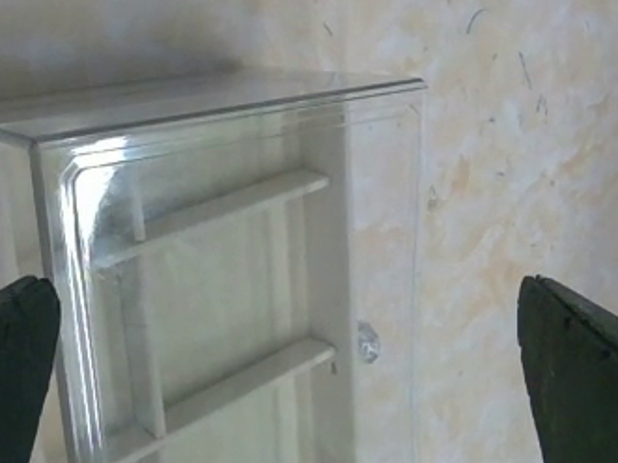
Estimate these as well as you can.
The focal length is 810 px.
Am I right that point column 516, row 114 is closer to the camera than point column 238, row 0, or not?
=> nope
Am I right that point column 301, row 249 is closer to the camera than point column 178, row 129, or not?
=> nope
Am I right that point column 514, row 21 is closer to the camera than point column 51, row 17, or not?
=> nope
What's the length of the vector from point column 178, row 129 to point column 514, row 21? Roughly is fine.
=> 12 inches
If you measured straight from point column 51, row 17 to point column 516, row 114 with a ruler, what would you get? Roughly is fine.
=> 11 inches
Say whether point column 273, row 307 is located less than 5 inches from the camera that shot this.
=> nope
